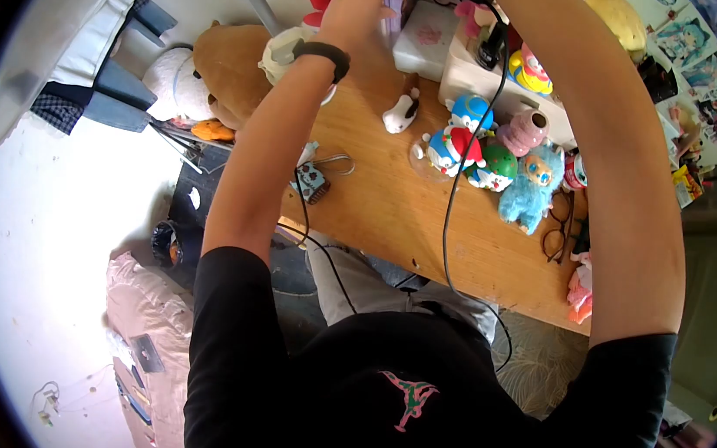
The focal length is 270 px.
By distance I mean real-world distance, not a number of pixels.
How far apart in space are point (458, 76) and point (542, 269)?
36.1cm

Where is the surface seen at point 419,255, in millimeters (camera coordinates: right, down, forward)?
(102, 52, 438)

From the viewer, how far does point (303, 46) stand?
10.65 inches

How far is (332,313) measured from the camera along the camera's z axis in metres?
0.635

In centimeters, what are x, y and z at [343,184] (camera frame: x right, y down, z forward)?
(-2.6, -6.9, 46.0)

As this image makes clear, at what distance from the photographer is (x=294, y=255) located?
1191 millimetres

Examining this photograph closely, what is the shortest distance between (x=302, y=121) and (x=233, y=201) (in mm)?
114

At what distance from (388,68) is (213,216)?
396 mm

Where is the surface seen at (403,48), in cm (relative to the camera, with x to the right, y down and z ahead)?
(7.2, -30.0, 38.0)

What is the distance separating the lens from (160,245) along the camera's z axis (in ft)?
3.520

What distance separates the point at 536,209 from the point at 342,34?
397 millimetres

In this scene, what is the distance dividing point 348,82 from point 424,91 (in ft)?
0.474

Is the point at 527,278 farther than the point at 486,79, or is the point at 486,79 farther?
the point at 527,278

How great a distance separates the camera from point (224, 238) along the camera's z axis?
22.9cm

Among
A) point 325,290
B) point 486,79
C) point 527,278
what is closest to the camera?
point 486,79

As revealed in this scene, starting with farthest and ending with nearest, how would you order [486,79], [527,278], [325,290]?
[325,290], [527,278], [486,79]

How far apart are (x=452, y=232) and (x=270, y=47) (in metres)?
0.427

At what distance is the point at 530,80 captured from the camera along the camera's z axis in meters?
0.234

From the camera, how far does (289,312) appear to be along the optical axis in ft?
4.062

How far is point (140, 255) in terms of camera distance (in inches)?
40.28

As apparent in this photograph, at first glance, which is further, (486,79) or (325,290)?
(325,290)

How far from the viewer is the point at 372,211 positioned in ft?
1.481
